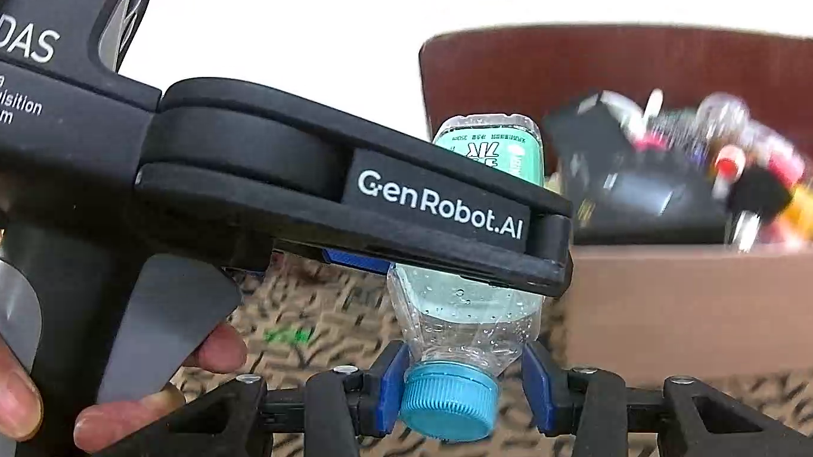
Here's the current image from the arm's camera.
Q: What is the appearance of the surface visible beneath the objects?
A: The surface is tan or brown with a pattern of dark, irregular markings.
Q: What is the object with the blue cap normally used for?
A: It is normally used for holding a drink, such as water.
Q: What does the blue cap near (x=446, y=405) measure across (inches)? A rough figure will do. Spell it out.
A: one inch
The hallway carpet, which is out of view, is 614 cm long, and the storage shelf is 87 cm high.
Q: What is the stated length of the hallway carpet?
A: The stated length of the hallway carpet is 614 cm.
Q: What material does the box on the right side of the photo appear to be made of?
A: The box appears to be made of cardboard.
